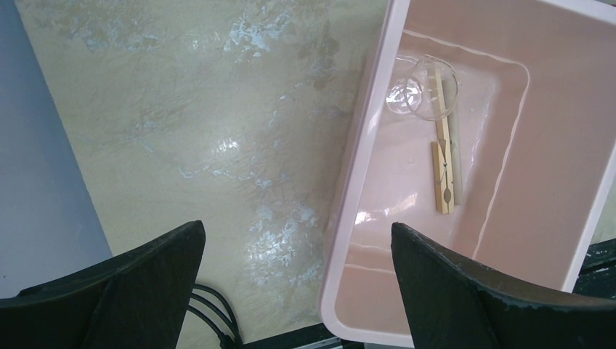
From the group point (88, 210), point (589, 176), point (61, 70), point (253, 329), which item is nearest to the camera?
point (589, 176)

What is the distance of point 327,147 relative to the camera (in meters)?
0.367

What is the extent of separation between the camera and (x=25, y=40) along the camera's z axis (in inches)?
12.29

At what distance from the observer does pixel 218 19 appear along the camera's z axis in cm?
33.0

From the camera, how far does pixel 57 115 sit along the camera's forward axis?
0.328m

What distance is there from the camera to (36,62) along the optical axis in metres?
0.317

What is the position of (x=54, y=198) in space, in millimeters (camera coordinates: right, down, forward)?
(-283, 25, 341)

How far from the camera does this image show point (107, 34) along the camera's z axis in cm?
32.0

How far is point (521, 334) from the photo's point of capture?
0.189 feet

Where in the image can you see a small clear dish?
(428, 91)

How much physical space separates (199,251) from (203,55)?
261mm

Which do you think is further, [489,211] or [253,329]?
[253,329]

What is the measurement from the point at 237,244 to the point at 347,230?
0.188 m

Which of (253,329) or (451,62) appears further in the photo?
(253,329)

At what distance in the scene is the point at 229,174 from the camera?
0.359 m

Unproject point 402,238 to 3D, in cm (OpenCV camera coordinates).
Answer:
(3.7, 2.6, 12.9)

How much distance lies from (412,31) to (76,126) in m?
0.366

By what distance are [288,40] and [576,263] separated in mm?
344
